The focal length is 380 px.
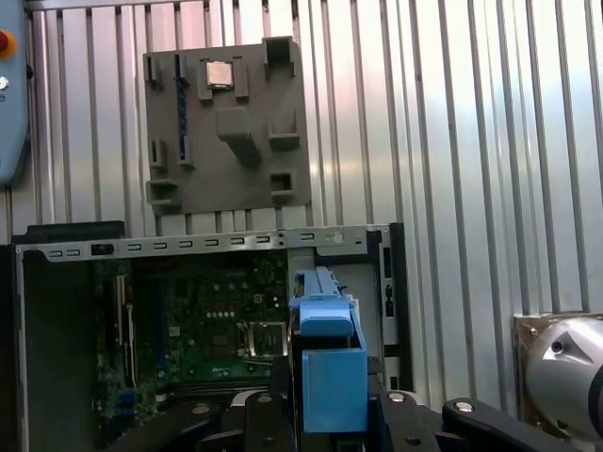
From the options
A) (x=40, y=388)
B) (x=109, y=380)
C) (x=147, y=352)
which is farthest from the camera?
(x=109, y=380)

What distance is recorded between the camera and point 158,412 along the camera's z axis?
0.461 meters

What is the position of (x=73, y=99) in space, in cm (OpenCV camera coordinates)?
(-30.3, -17.6, 49.8)

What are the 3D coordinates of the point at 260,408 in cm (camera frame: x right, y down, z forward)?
(-1.1, 5.2, 10.8)

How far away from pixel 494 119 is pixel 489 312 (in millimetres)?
259

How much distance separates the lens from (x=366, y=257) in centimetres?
33.1

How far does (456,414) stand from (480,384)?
0.456 meters

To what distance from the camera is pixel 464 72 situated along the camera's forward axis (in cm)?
50.3

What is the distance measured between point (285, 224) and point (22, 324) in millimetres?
296

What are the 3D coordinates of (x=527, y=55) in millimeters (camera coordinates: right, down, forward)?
(311, -239, 504)

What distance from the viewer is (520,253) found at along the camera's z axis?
19.50 inches

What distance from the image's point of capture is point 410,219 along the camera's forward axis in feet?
1.627

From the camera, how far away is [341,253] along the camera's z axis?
32.1 cm

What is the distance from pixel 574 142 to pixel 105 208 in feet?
2.088

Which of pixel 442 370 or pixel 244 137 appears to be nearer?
pixel 244 137

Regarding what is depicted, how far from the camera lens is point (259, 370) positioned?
46.7 cm

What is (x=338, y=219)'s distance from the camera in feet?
1.631

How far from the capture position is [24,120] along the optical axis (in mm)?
467

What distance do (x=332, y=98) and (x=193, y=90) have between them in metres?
0.183

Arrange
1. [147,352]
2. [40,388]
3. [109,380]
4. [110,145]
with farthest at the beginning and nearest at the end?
[110,145], [109,380], [147,352], [40,388]

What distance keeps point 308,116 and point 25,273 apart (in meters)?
0.362

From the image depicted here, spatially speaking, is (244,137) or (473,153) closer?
(244,137)
